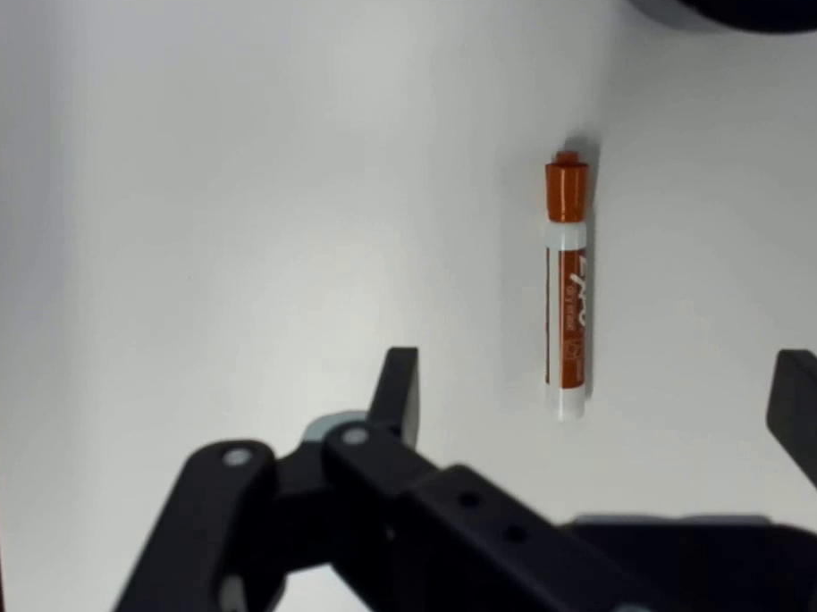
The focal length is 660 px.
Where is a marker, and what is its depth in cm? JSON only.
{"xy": [566, 174], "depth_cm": 27.2}
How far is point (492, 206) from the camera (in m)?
0.29
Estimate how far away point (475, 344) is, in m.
0.32
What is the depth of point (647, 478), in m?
0.33
